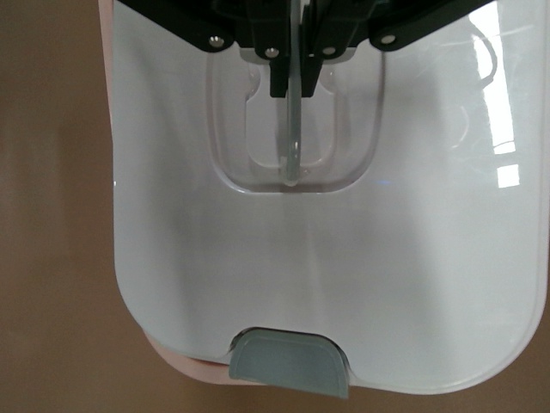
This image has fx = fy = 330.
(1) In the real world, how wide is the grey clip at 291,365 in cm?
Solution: Around 3.1 cm.
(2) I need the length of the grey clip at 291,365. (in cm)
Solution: Around 6.8 cm.
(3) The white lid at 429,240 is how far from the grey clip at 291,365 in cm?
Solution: Around 10.8 cm.
